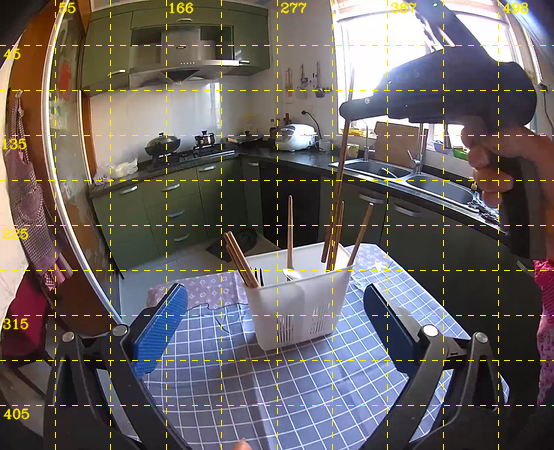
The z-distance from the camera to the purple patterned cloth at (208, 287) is 44.9 cm.
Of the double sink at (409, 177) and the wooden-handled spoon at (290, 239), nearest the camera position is the wooden-handled spoon.
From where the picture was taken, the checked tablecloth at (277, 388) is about 24.7 cm away.
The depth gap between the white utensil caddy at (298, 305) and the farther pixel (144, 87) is 112.7 cm.
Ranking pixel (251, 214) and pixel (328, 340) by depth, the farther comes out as pixel (251, 214).
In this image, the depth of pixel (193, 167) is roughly 152.3 cm.
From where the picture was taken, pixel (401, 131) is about 109.1 cm away.
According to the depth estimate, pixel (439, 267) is 66.9 cm from the camera.
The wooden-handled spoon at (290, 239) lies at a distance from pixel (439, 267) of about 77.5 cm.
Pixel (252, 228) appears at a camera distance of 202.6 cm.
